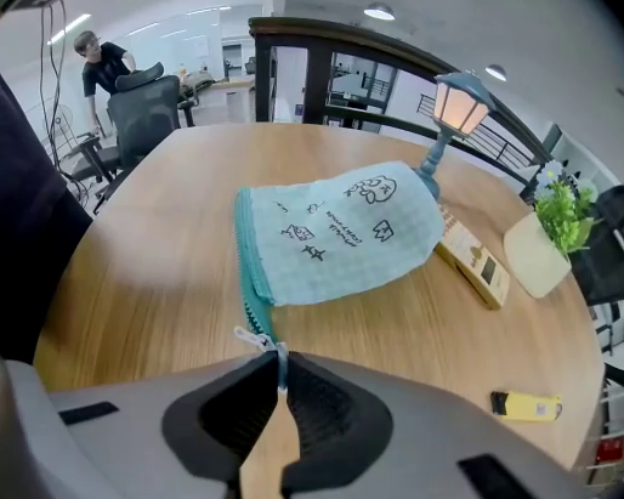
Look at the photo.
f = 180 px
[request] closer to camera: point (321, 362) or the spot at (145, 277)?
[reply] point (321, 362)
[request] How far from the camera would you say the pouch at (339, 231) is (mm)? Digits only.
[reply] 162
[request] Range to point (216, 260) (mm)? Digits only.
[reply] 141
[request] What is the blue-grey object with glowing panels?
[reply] Lamp
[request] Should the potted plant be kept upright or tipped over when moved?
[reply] Upright
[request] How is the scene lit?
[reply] Brightly, by indoor ceiling lights
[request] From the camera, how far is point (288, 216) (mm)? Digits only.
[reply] 173
